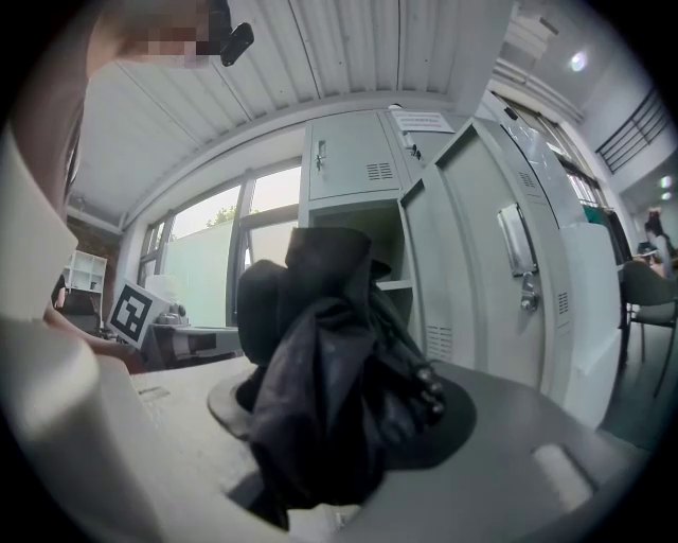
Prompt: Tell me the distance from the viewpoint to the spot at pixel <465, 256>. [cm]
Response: Roughly 20.9 cm

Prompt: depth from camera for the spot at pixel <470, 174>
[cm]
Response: Roughly 19.1 cm

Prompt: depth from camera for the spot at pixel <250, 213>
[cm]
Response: Roughly 143.3 cm

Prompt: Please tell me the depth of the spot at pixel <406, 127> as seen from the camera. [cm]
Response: Roughly 43.4 cm

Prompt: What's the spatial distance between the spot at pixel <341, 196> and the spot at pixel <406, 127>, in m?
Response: Roughly 0.386 m

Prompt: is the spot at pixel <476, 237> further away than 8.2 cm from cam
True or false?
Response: True

